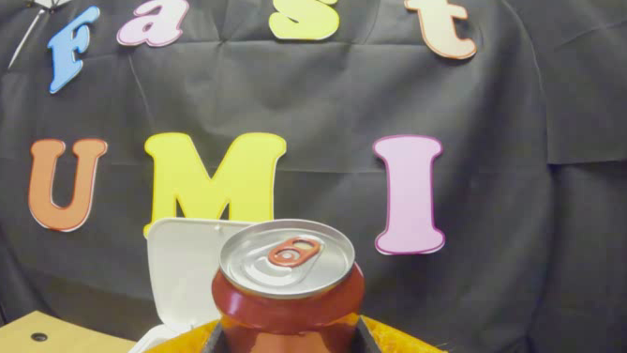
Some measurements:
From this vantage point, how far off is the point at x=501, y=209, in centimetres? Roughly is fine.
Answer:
Somewhere near 65 cm.
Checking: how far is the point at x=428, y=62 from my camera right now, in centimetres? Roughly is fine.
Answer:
69 cm.
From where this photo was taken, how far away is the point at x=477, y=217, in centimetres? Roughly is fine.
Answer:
It's 66 cm away.
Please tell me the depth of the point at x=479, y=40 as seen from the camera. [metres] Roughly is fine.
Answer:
Depth: 0.67 m.
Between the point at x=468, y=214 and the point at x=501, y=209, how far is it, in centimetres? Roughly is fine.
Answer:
It comes to 10 cm.
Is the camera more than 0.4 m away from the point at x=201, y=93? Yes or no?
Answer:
Yes.
